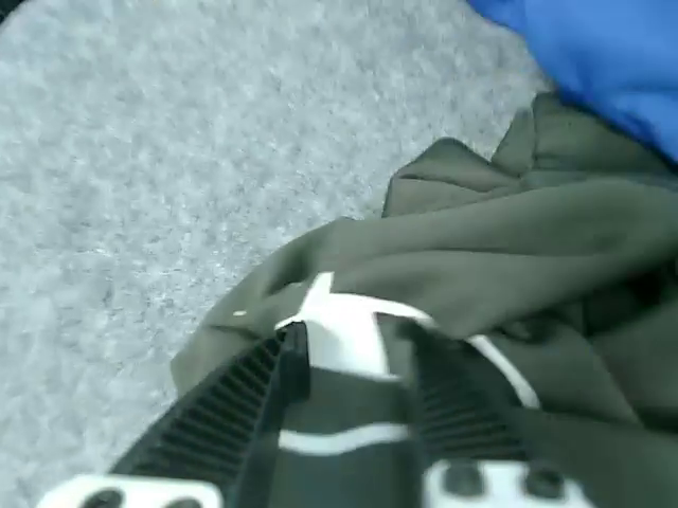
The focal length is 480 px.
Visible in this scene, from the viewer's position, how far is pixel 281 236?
0.586ft

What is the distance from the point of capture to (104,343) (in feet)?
0.575

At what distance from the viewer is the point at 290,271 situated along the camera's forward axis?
14.5cm

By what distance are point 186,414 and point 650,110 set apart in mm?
148

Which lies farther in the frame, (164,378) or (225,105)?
(225,105)

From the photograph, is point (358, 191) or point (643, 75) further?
point (358, 191)

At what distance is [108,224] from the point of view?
18.7cm

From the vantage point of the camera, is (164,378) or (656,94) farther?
(164,378)

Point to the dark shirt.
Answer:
(498, 242)

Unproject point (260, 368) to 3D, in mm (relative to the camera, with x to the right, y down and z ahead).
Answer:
(-18, 26, 109)

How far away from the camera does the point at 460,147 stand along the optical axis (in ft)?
0.558

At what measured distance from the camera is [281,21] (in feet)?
0.664

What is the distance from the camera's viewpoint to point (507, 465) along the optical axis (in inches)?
3.07

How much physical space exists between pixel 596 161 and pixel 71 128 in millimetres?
200

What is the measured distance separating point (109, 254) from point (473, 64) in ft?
0.524

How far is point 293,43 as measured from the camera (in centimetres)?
19.9

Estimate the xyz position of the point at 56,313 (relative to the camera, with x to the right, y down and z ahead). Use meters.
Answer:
(-0.105, 0.022, 0.180)

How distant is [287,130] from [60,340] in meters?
0.116

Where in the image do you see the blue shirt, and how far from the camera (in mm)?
(604, 54), 133 mm
